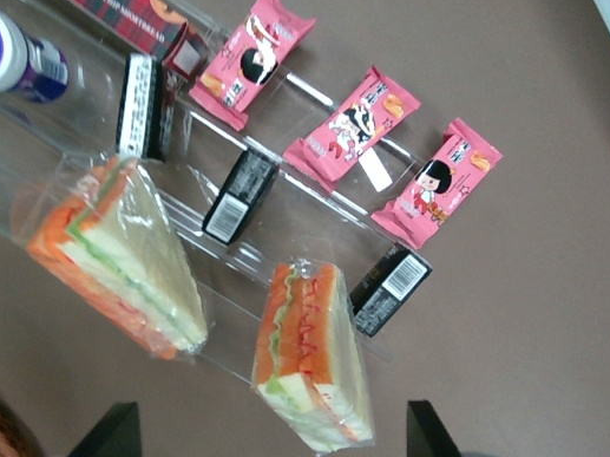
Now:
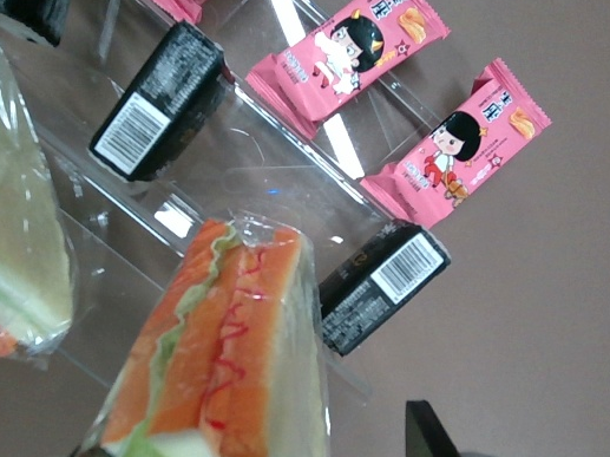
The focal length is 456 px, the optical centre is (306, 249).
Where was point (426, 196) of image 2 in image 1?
[418, 221]
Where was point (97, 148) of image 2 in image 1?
[207, 229]
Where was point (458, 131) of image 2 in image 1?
[434, 174]
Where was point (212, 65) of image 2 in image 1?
[269, 171]
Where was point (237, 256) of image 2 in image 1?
[301, 286]
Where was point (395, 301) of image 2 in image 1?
[400, 299]
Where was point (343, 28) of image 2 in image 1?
[346, 116]
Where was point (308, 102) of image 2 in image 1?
[328, 169]
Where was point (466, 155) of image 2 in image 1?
[442, 189]
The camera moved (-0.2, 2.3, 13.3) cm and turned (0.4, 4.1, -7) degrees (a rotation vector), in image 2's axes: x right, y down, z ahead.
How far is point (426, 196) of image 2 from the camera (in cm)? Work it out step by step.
Same point in image 1: (418, 221)
Lens distortion: small
With the camera's turn undone = (418, 221) rotated by (-0.4, -4.1, 7) degrees = (386, 236)
Shift in x = 386 - 426 = -40 px
Pixels from centre = 386 - 306 = 80 px
Depth = (focal length * move right - pixels from centre * move ahead) / shift = (456 * (-0.2) - 80 * 13.3) / (-40) = (-91.2 - 1064) / (-40) = -1155.2 / (-40) = 28.9 cm
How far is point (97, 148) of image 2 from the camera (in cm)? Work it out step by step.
Same point in image 1: (207, 229)
Lens distortion: small
With the camera's turn undone = (207, 229) rotated by (-0.4, -4.1, 7) degrees = (175, 218)
Shift in x = 175 - 97 = 78 px
Pixels from centre = 175 - 306 = -131 px
Depth = (focal length * move right - pixels from centre * move ahead) / shift = (456 * (-0.2) - (-131) * 13.3) / 78 = (-91.2 - (-1742.3)) / 78 = 1651.1 / 78 = 21.2 cm
